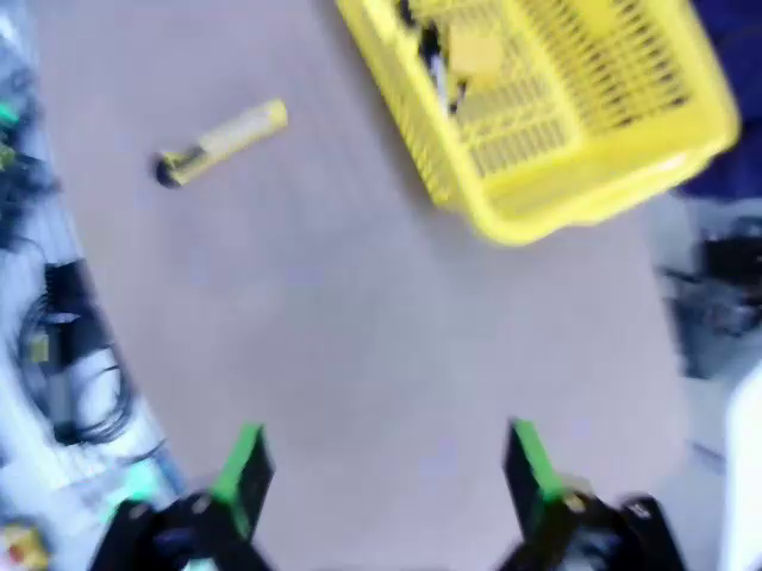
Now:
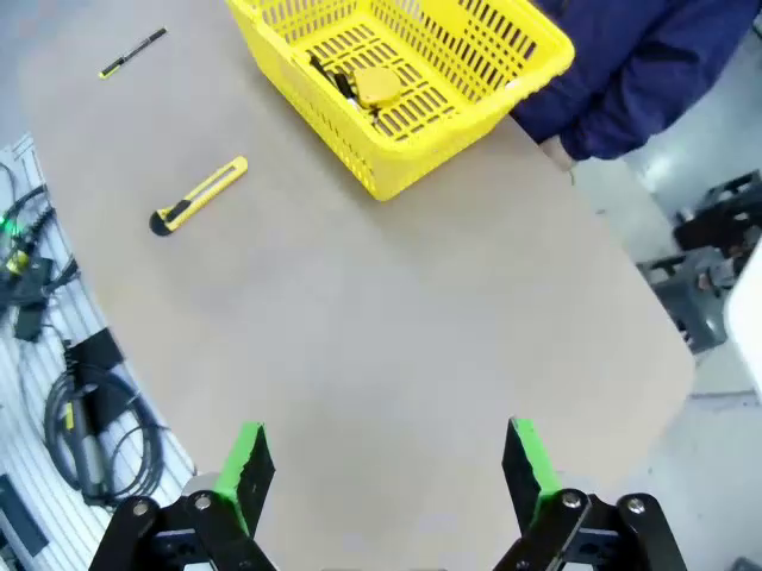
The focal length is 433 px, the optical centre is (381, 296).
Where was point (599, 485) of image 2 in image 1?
hidden
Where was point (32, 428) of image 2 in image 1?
[6, 343]
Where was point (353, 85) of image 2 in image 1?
[443, 44]
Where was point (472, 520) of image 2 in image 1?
[436, 546]
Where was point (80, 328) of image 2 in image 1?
[66, 248]
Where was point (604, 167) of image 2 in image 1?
hidden
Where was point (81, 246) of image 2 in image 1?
[68, 175]
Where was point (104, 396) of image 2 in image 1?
[82, 328]
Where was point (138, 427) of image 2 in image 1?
[115, 367]
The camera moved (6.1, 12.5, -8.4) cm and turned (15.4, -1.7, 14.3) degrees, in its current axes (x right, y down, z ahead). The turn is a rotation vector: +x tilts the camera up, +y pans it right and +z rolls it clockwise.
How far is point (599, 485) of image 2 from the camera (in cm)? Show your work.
Same point in image 1: hidden, so can't triangulate
Depth ≈ 46.3 cm
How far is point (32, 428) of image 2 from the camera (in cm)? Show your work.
Same point in image 1: (6, 343)
Lens distortion: too large to triangulate
Depth ≈ 54.7 cm
